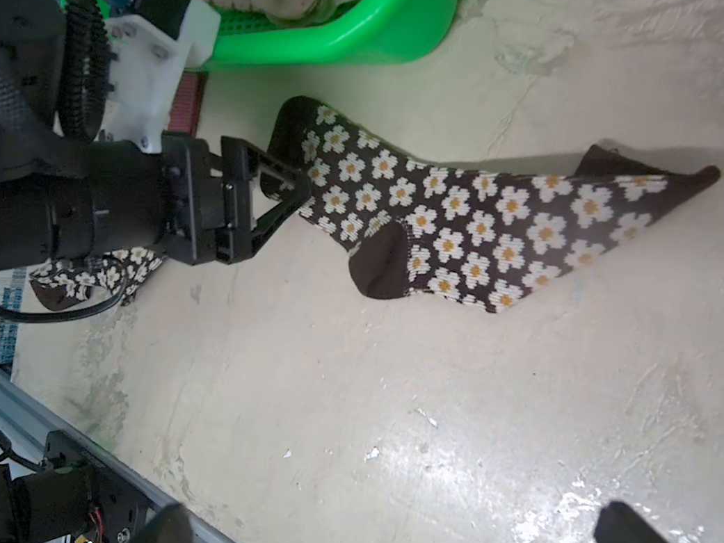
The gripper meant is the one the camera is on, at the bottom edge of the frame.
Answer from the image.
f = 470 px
How much approach distance remains between the fingertips and the sock at x=464, y=234? Roughly is fine. Tell me briefly.
=> 21 cm ahead.
Would the tool's pointing direction hit within 3 cm of the sock at x=464, y=234? Write 1 for yes and 0 for no.
=> 0
